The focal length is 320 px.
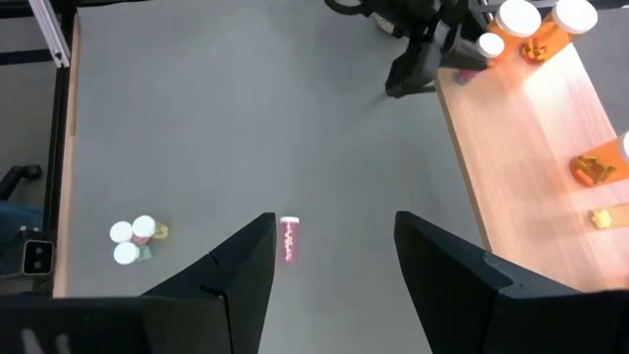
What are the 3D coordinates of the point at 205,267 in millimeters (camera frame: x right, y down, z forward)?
(-22, 19, 67)

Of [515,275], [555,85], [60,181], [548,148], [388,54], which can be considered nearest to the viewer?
[515,275]

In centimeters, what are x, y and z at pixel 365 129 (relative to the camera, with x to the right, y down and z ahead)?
(8.7, -7.6, 52.0)

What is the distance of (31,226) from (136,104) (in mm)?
223

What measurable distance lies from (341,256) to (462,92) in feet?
0.870

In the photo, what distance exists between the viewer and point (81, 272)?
16.98 inches

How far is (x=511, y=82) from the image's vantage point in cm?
39.0

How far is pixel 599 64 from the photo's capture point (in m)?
1.620

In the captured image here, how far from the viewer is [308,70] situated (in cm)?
54.8

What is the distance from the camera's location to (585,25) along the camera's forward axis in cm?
33.6

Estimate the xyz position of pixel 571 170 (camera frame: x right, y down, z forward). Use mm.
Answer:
(293, -6, 357)

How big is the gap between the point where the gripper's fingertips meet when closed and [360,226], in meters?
0.371

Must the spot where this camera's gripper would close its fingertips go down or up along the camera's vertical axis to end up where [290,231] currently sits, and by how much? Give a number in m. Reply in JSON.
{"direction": "down", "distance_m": 0.061}

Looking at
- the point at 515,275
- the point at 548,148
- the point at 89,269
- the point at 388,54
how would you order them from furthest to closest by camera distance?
the point at 388,54, the point at 89,269, the point at 548,148, the point at 515,275

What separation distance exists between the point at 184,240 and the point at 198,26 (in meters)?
0.376

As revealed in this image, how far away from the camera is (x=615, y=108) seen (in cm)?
153.7

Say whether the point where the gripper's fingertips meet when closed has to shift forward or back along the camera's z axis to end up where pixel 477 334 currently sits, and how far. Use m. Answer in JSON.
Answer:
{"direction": "back", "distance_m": 0.044}

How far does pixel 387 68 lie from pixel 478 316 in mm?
548

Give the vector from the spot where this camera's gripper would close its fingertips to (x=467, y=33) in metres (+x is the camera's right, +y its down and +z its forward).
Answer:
(0.158, -0.172, 0.235)

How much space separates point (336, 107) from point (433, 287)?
46.9cm

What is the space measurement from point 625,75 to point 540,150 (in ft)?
6.177

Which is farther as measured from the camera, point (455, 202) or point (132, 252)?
point (455, 202)

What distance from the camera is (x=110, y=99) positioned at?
1.683 ft

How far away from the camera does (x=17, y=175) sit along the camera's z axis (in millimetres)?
469

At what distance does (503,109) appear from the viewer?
0.377m

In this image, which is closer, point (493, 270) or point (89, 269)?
point (493, 270)

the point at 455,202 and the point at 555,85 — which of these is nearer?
the point at 555,85
